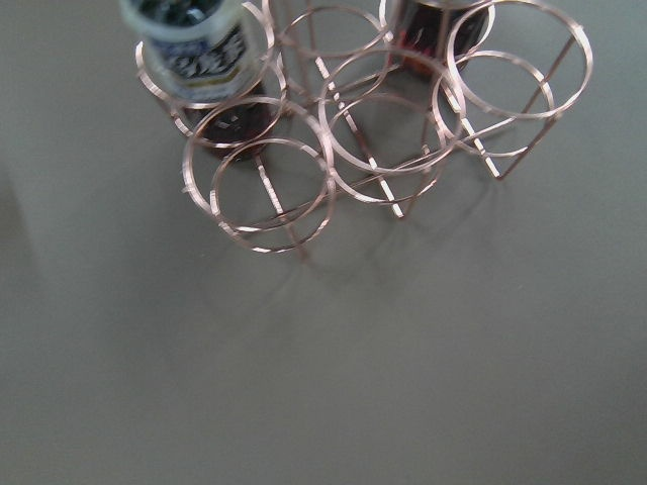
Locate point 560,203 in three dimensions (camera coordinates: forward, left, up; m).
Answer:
(0.378, -0.190, 0.033)

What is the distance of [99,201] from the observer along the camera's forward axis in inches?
15.50

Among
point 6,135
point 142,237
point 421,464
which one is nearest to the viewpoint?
point 421,464

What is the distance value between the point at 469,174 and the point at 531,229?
0.066 m

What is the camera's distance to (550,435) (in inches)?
13.19

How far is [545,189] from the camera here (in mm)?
381

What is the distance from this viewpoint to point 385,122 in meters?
0.401

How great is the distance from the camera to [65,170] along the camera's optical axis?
402 millimetres

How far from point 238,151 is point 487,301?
9.08 inches

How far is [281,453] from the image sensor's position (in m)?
0.340

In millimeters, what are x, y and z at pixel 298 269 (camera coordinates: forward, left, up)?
(373, 20, -19)

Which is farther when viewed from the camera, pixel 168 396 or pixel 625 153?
pixel 625 153

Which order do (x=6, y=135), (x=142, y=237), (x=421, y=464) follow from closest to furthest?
(x=421, y=464)
(x=142, y=237)
(x=6, y=135)

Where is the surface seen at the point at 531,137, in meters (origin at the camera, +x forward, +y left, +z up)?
(0.393, -0.173, 0.090)

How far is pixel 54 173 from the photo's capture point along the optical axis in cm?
40.2

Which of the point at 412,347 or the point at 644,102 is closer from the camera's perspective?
the point at 412,347

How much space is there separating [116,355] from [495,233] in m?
0.310

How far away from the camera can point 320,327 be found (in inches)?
14.20

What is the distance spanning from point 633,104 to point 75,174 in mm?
478

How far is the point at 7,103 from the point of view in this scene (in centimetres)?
42.1

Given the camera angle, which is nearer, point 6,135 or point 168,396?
point 168,396

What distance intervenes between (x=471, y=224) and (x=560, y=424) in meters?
0.159

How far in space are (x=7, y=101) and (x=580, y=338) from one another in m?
0.522
